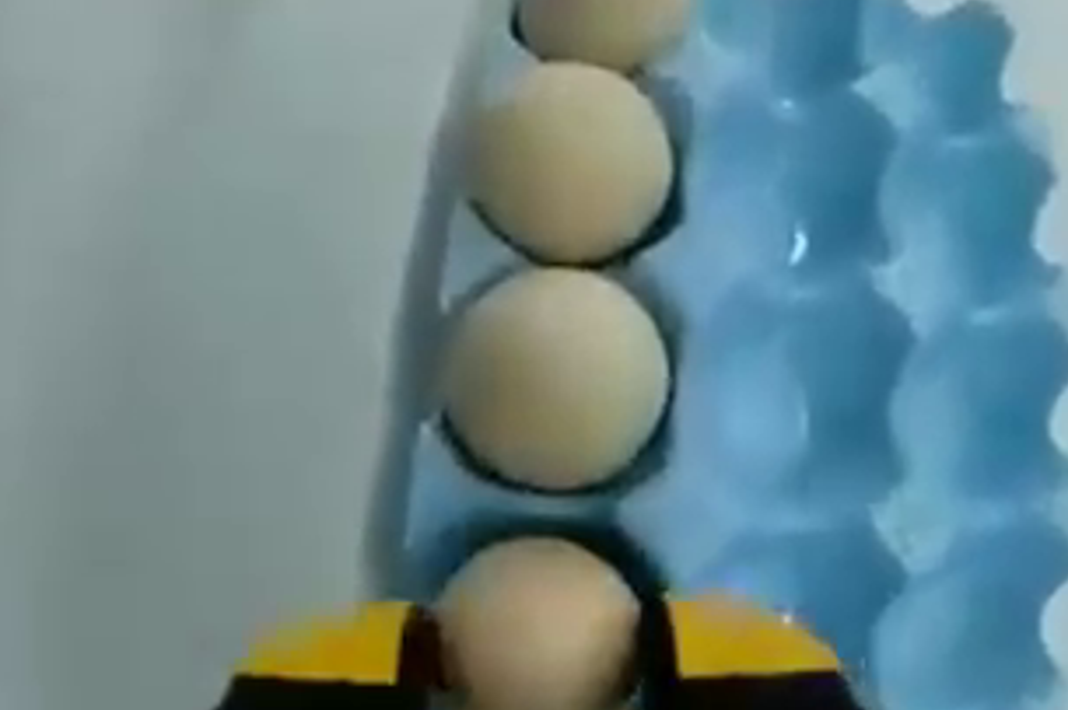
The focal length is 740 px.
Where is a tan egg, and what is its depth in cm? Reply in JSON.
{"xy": [611, 1], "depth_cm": 15.4}
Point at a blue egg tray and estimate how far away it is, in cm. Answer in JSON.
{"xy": [852, 466], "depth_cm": 13.2}
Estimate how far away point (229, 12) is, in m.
0.212
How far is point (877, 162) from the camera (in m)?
0.153
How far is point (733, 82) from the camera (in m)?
0.161
